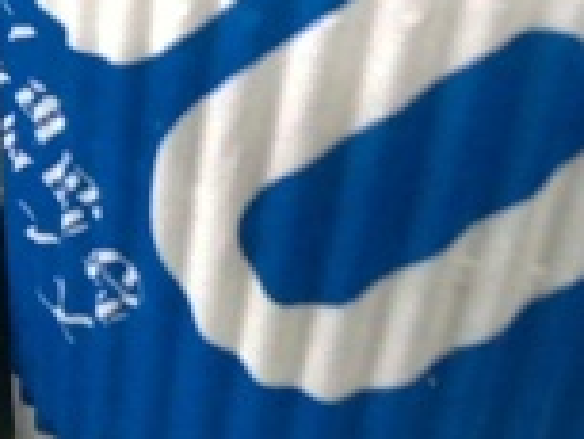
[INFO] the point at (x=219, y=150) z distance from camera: 53 millimetres
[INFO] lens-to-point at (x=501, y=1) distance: 48 millimetres
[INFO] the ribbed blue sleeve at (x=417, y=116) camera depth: 50 millimetres
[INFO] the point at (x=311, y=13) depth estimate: 49 millimetres
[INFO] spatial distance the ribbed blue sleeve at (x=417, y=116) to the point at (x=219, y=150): 13 millimetres
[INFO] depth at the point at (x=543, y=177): 51 millimetres
